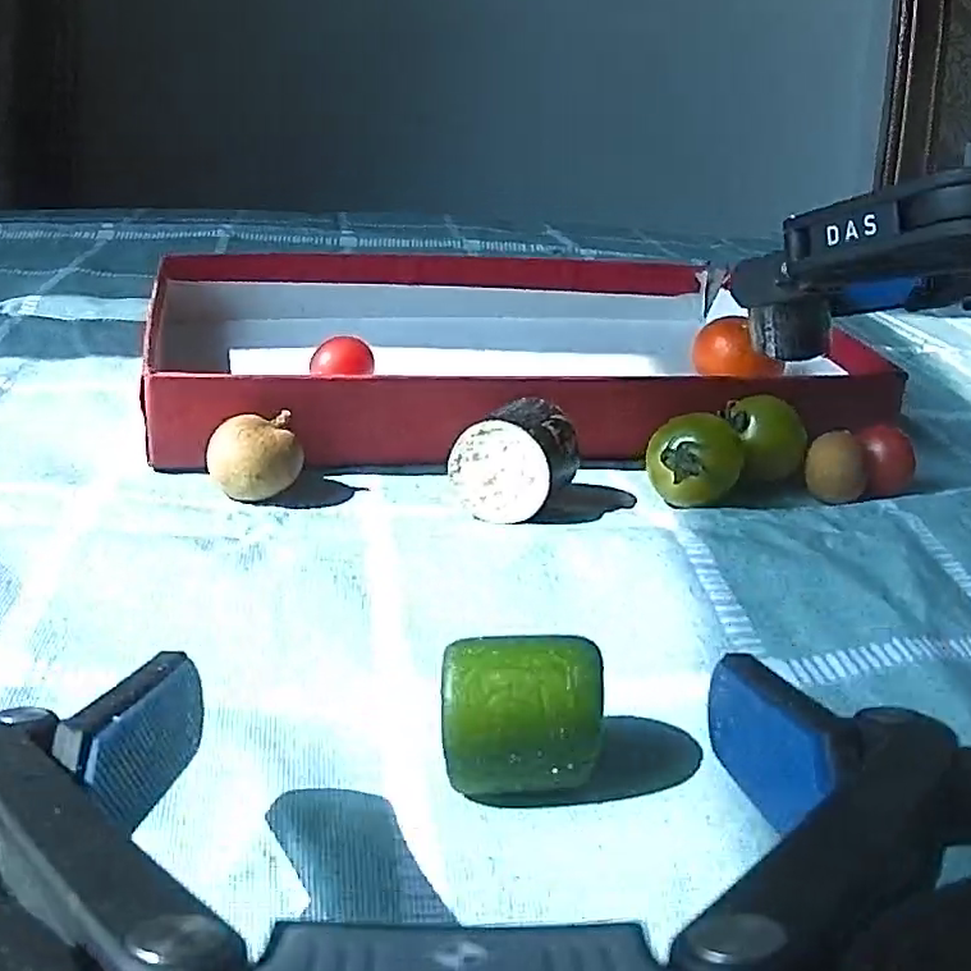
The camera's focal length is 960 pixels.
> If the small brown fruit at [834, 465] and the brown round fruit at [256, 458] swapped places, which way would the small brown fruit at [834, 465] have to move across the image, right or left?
left
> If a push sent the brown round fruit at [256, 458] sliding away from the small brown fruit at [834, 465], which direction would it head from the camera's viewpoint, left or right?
left
